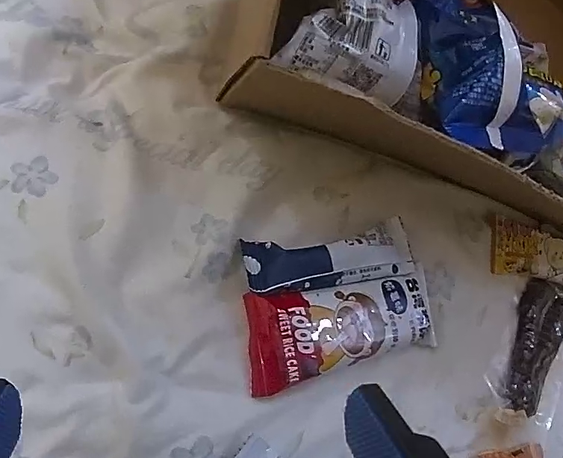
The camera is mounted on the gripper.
the spot at pixel x=162, y=179 to the spot at pixel x=106, y=286 straight line (centimetres): 5.4
the spot at pixel x=500, y=75 distance from lens (centimetres): 17.3
spatial distance the spot at pixel x=335, y=382 to the spot at pixel x=500, y=75 (centimetres): 15.2
